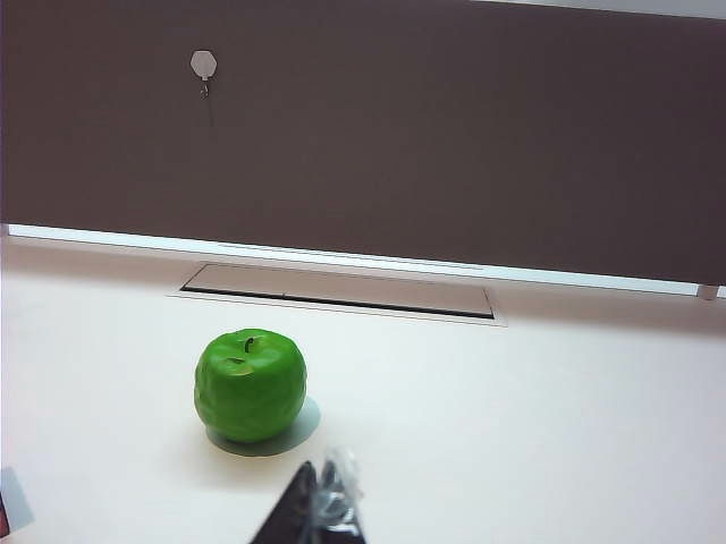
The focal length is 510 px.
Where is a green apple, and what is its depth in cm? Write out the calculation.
Pixel: (251, 374)
Edge pixels: (250, 329), (250, 441)
Size in the image = 441 - 329 = 112 px
Actual size ≈ 7.9 cm
Depth = focal length × actual size / size in the image = 510 × 7.9 / 112 = 36.0 cm
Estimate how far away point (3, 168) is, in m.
0.698
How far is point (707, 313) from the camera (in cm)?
66.4
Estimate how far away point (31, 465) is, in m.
0.339
